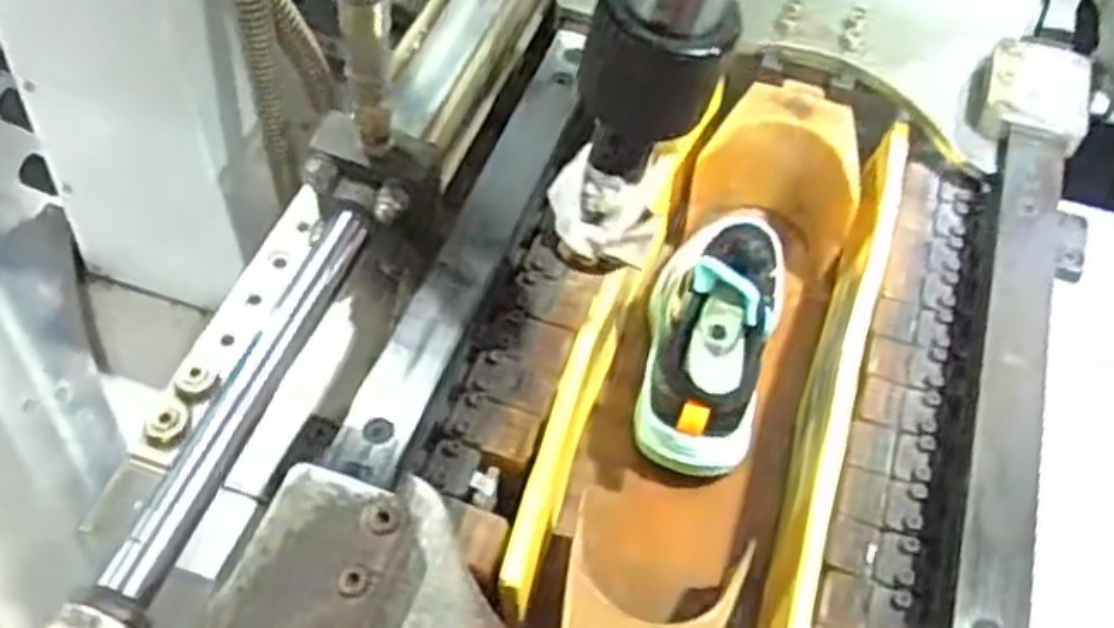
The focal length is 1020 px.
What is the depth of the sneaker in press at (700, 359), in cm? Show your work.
Edge pixels: (738, 210), (674, 472)
True span ≈ 16.6 cm
Span in the image = √((738 − 674)² + (472 − 210)²) = 270 px
Depth = focal length × true span / span in the image = 1020 × 16.6 / 270 = 62.7 cm
